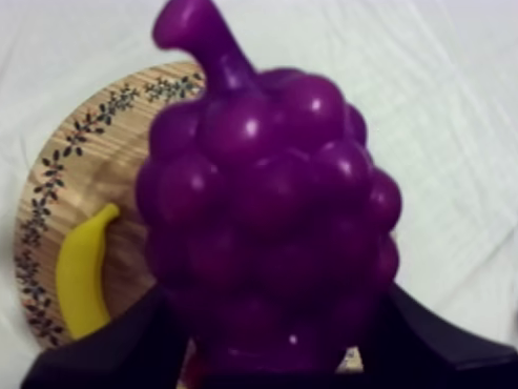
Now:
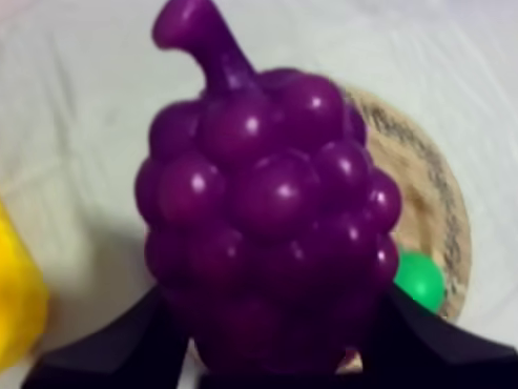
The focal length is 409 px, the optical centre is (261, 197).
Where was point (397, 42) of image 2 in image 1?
out of view
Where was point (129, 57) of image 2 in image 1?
out of view
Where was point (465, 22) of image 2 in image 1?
out of view
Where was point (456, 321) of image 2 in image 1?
hidden
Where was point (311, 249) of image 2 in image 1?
moved
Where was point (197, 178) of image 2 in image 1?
moved
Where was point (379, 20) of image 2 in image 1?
out of view
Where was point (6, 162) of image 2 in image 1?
out of view
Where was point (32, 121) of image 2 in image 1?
out of view
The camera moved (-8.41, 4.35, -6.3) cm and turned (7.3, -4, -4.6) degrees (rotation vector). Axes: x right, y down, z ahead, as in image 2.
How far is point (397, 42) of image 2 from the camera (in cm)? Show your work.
Match in image 1: out of view, so can't triangulate
Depth ≈ 46.4 cm
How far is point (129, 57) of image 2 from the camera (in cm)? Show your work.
Match in image 1: out of view, so can't triangulate
Depth ≈ 41.0 cm
